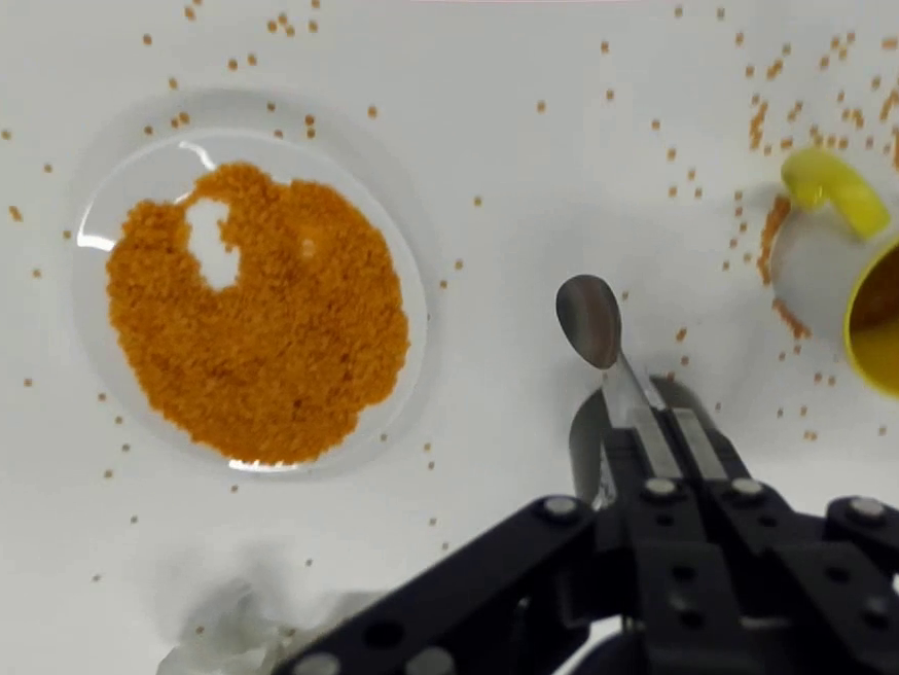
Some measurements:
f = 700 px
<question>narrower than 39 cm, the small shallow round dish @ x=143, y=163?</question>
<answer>Yes.</answer>
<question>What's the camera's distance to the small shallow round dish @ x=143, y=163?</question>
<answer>Roughly 35.2 cm from the viewpoint.</answer>
